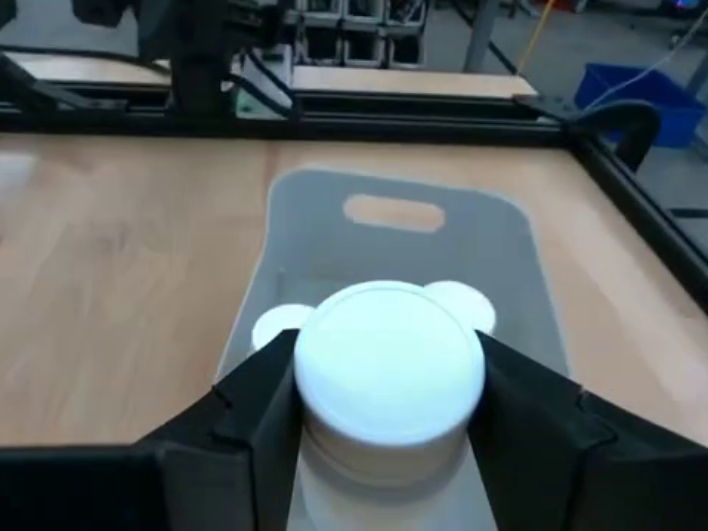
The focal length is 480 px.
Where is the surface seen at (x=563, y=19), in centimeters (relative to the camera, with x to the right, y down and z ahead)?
(160.1, -188.0, 371.0)

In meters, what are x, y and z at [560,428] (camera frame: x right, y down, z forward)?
(0.027, 0.022, 0.064)

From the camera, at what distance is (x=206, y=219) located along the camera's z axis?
1.160ft

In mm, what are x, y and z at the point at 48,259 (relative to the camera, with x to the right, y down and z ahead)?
(-203, -4, 306)

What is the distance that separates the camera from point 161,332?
0.895 feet

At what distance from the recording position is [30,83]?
0.401 metres

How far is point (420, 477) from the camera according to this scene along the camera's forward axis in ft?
0.280

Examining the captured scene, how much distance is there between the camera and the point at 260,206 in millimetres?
371

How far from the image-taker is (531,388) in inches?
2.97

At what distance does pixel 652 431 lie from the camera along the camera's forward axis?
2.47 inches

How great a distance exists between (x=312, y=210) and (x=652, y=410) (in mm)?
219

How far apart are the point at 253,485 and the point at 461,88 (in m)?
0.572

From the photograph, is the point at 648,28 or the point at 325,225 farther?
the point at 648,28

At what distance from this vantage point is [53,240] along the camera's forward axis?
0.319m

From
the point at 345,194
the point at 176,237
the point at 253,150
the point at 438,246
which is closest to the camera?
the point at 345,194

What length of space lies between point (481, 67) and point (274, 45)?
248.1 cm

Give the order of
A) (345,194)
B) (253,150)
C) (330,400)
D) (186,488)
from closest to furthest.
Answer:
(186,488), (330,400), (345,194), (253,150)

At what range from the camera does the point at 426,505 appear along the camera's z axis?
9.4 cm

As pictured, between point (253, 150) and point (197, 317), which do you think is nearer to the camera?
point (197, 317)

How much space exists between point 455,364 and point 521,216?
0.188 metres

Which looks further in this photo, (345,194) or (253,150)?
(253,150)

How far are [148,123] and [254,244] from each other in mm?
187

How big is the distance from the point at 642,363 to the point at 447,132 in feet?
0.877
